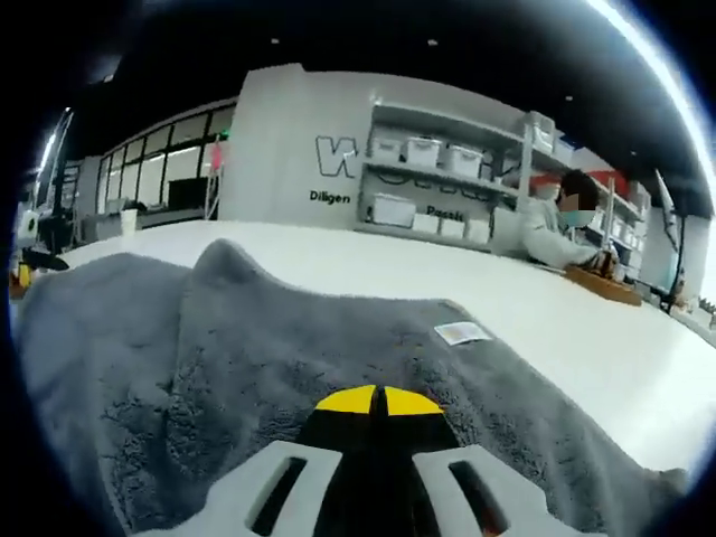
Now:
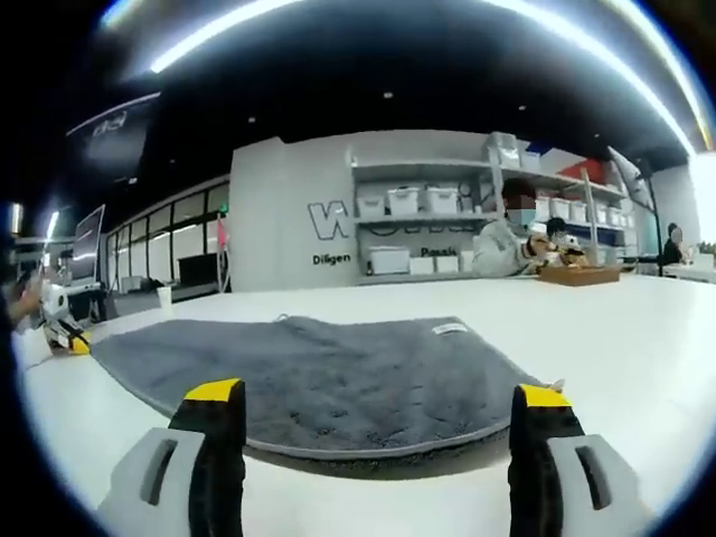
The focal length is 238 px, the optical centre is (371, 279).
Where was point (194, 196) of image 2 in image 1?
[196, 117]
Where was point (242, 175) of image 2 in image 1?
[251, 97]
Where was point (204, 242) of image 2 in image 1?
[198, 165]
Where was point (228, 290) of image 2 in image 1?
[214, 217]
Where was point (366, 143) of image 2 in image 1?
[393, 86]
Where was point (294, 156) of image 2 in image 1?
[314, 85]
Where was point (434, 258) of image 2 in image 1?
[440, 219]
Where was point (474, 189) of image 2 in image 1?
[497, 160]
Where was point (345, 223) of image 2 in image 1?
[352, 162]
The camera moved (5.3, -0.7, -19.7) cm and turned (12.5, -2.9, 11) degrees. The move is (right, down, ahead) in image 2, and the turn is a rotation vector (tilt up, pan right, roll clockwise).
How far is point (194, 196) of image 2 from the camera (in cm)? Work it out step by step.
In image 1: (196, 117)
Lens distortion: too large to triangulate
Depth ≈ 331.6 cm
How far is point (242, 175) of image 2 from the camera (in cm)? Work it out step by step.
In image 1: (251, 97)
Lens distortion: too large to triangulate
Depth ≈ 262.5 cm
